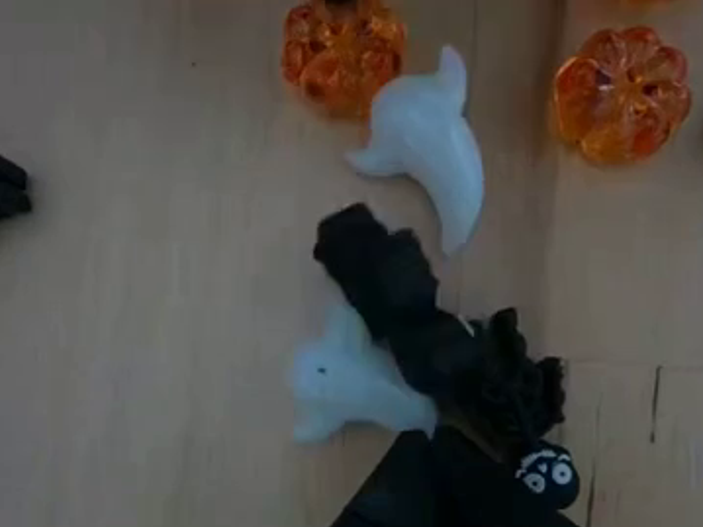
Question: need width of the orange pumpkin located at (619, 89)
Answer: 2.3 centimeters

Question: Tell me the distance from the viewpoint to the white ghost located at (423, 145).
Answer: 11.2 centimeters

